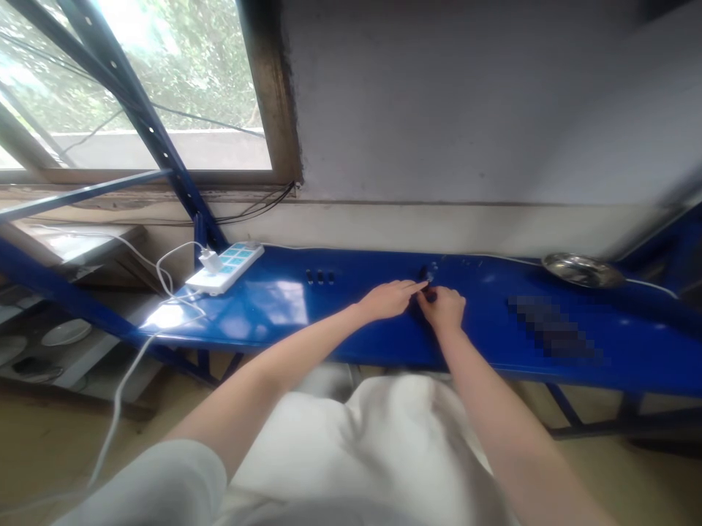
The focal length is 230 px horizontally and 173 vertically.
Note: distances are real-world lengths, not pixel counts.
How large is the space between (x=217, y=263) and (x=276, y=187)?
29.9 cm

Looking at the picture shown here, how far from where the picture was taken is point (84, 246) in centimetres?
55.5

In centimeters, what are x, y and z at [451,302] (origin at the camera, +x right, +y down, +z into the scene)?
(18.4, 9.8, 43.7)

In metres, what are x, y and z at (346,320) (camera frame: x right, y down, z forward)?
(-0.007, 0.119, 0.351)

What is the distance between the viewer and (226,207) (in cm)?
61.8

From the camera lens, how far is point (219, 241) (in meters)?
0.682

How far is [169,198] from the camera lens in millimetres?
612

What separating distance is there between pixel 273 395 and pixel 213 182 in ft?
2.126

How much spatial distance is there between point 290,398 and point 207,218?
23.97 inches

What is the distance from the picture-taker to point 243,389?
0.211 m

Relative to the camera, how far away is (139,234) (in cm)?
69.5

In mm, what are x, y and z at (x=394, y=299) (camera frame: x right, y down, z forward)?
(73, 85, 399)

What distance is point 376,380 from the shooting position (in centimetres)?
36.9

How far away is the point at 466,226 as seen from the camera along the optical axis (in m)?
0.654

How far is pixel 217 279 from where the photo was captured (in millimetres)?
516
